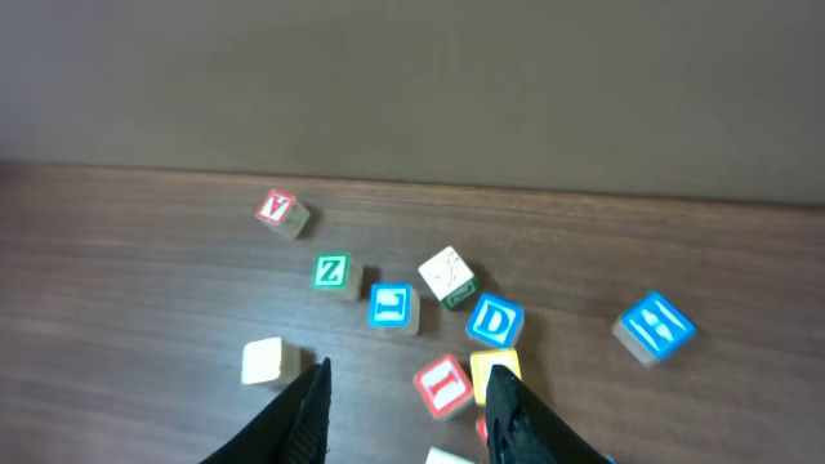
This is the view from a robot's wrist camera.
> If the two objects were actually the same size, which would look smaller in the image, the blue-faced cube at (651, 329) or the letter block at (281, 213)?
the letter block
> From the camera's view, which side of the gripper is the blue-faced cube at (651, 329) on, left or right?
right
> To pan the camera from the blue-lettered cube at (496, 320) toward the letter block at (281, 213), which way should it turn, right or left?
left
> If the next step is backing off from the letter block at (281, 213), which way, left or right in the camera image, should the gripper head?
right
> If the blue-faced cube at (651, 329) slides right in the image, does the sideways gap between it and the airplane cube at (445, 271) get smaller?
no
